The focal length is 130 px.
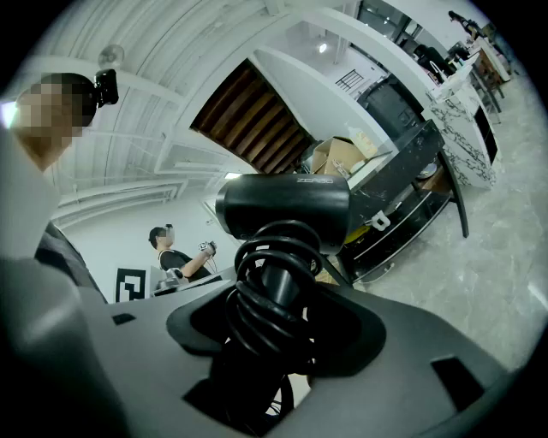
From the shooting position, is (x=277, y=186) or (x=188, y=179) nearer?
(x=277, y=186)

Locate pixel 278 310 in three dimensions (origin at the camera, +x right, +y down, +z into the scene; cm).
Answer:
(0.3, 5.7, 7.1)

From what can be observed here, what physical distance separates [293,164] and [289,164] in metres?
0.084

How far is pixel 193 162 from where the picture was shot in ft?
6.694

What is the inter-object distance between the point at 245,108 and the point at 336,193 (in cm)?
239.6

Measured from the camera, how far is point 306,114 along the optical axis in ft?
5.874

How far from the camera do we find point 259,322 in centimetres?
7.1

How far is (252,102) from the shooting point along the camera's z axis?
1636 mm

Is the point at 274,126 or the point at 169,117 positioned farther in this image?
the point at 274,126

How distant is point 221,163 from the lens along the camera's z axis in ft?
9.224

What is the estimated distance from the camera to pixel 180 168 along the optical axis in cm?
188.3

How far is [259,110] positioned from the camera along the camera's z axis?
1726 mm

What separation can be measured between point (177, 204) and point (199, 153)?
1.074m

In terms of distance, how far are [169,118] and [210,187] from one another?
7.395 feet

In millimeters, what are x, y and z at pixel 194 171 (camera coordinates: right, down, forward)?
(-1543, -924, 2238)

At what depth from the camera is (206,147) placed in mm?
2025

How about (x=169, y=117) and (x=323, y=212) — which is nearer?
(x=323, y=212)

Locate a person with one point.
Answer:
(171, 252)
